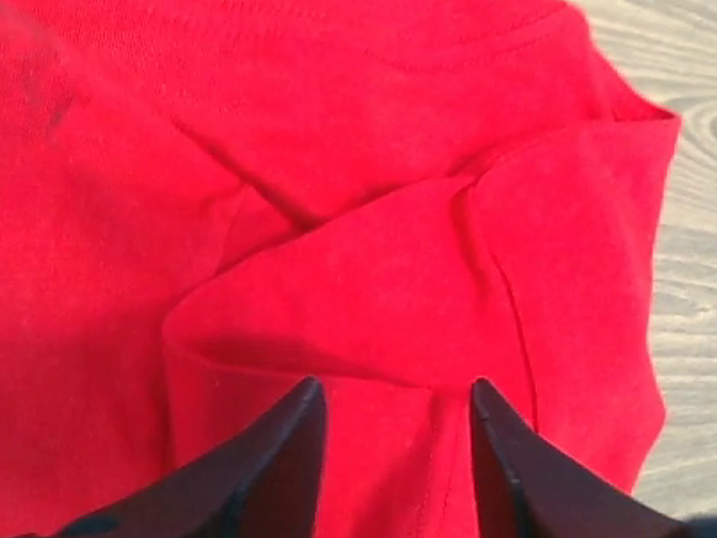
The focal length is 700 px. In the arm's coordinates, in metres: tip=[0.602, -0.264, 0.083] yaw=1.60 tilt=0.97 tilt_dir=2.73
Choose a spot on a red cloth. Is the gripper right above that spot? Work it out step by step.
Red cloth: at (171, 173)
Spot straight below the gripper: (314, 372)
Offset right in the picture: about -0.036 m
Offset up in the picture: about 0.051 m
Picture right, in the arm's axes = (cos(yaw), sin(yaw)) = (cos(1.60), sin(1.60)) = (-0.029, 1.000)
Picture up, in the arm's axes = (-sin(yaw), cos(yaw)) = (-1.000, -0.029)
Move = offset right * picture right + offset up * picture up = -0.036 * (-0.029, 1.000) + 0.051 * (-1.000, -0.029) = (-0.050, -0.037) m
Goal = tip + move = (0.602, -0.264) + (-0.050, -0.037) = (0.552, -0.301) m
Length of the move = sqrt((-0.050)^2 + (-0.037)^2) = 0.062 m
Lined up (within 0.02 m)? 0.062 >= 0.02, so no
